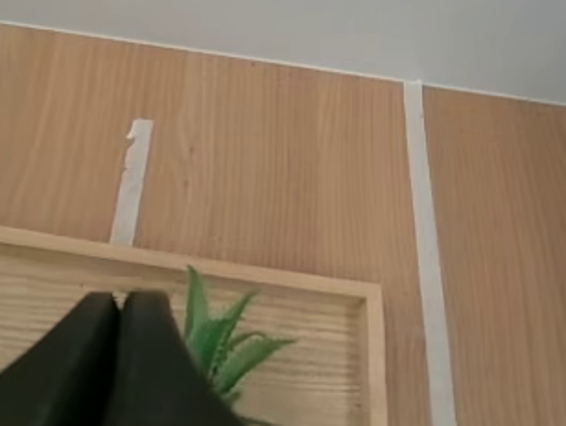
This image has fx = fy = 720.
depth of the spot at (480,133):
44.9 centimetres
lens-to-spot at (297,238) distance:
38.9 centimetres
the spot at (412,373) distance to camera:
36.6 centimetres
Euclidean the spot at (480,133)–the spot at (375,2):
11.0 centimetres
the spot at (412,373)–the spot at (69,106) distance:
23.4 centimetres
the spot at (399,288) vs the spot at (43,421) closest:
the spot at (43,421)
camera range to the spot at (375,2):
39.6 centimetres
